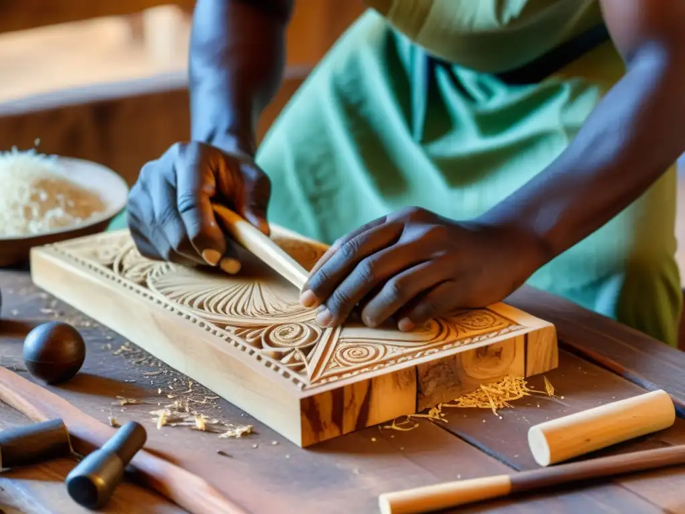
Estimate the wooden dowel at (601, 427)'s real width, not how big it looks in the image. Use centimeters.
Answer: 2.7 centimeters
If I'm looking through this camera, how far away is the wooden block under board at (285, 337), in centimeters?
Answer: 106.1 centimeters
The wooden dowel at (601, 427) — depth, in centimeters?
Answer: 96.7 centimeters
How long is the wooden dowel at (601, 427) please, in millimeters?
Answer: 101 millimeters
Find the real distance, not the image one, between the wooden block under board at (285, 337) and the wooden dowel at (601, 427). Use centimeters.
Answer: 24.1 centimeters
